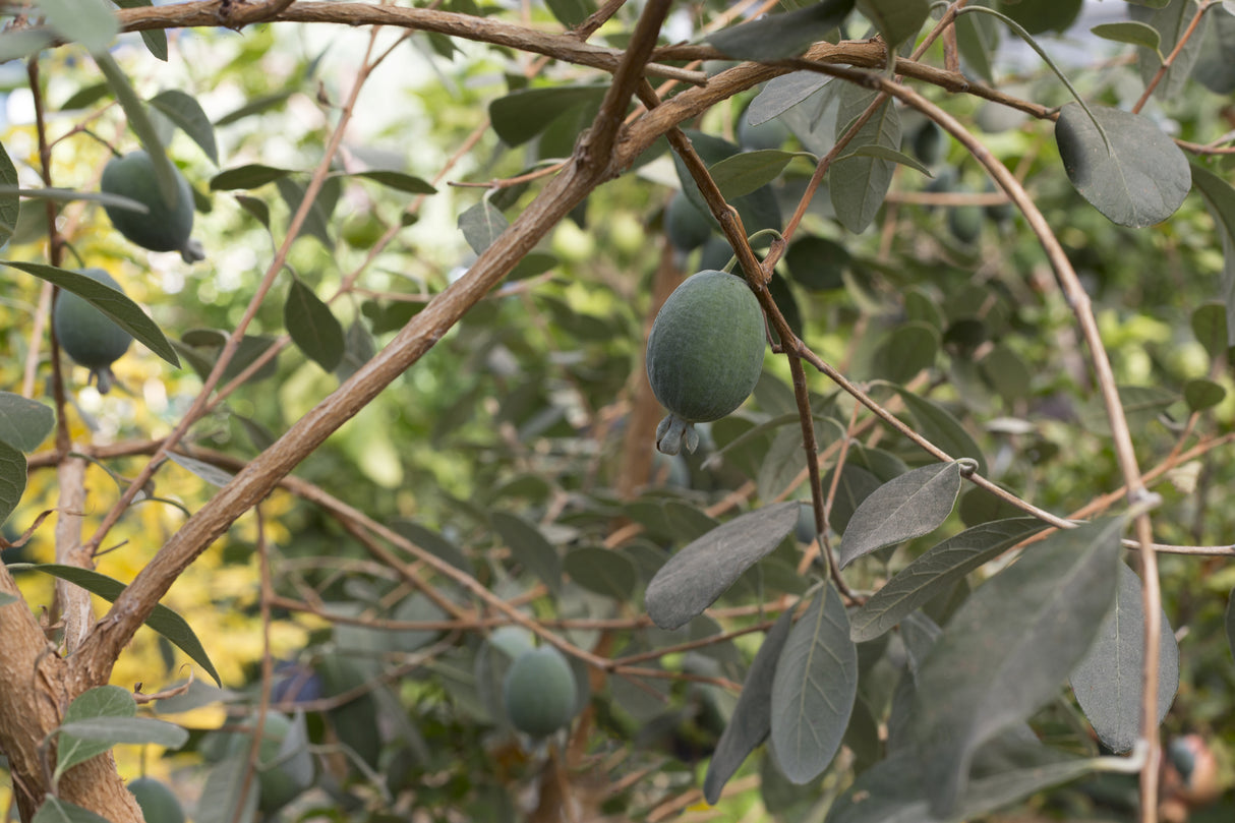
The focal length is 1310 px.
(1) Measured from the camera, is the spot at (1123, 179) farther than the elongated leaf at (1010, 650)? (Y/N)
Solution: Y
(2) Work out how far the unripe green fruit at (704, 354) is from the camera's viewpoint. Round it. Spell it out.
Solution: thirty-eight centimetres
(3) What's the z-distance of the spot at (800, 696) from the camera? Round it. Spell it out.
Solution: forty-one centimetres
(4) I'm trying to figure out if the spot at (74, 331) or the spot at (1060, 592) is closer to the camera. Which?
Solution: the spot at (1060, 592)
